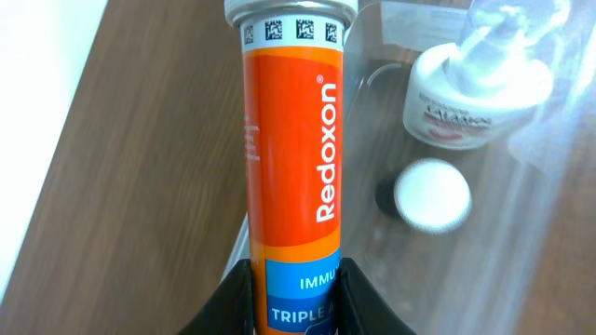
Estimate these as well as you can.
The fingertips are 16.3 cm off the table.
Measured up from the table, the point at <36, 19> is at 6.4 cm.
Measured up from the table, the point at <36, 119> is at 3.2 cm.
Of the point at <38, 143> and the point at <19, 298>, the point at <19, 298> is lower.
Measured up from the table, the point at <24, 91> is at 5.2 cm.
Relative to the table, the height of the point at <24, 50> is 6.4 cm.
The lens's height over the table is 25.7 cm.
